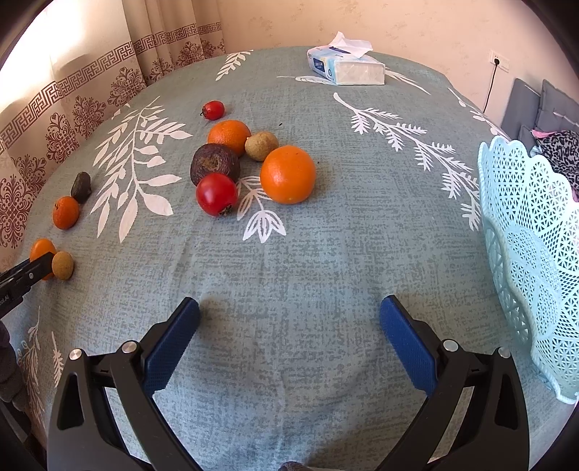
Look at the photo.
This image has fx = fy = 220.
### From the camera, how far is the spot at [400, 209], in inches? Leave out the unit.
5.6

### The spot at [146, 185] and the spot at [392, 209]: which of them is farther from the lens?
spot at [146, 185]

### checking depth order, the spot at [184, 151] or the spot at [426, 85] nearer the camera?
spot at [184, 151]

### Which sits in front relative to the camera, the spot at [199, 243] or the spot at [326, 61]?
spot at [199, 243]

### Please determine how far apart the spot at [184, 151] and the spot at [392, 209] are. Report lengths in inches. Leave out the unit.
8.1

